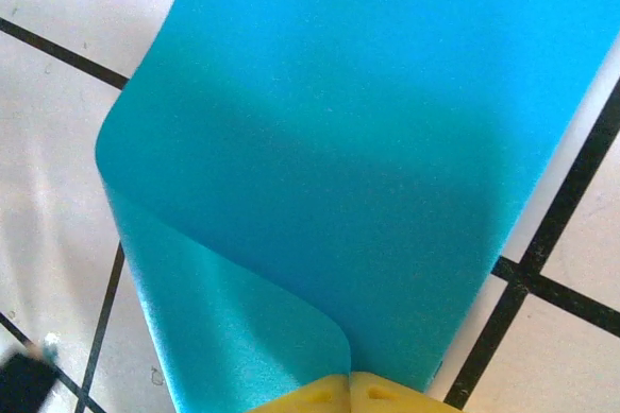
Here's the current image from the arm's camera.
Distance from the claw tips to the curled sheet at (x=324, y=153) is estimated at 54 mm.
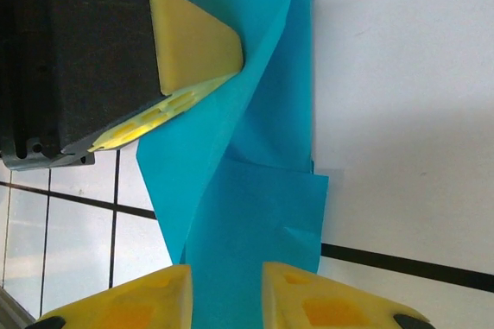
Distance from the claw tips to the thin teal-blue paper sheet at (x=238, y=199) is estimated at 36 mm.
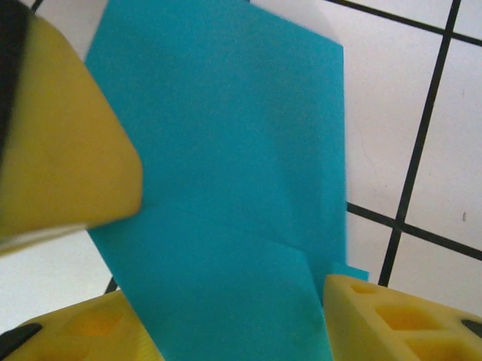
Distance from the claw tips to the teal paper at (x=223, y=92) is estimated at 83 mm.
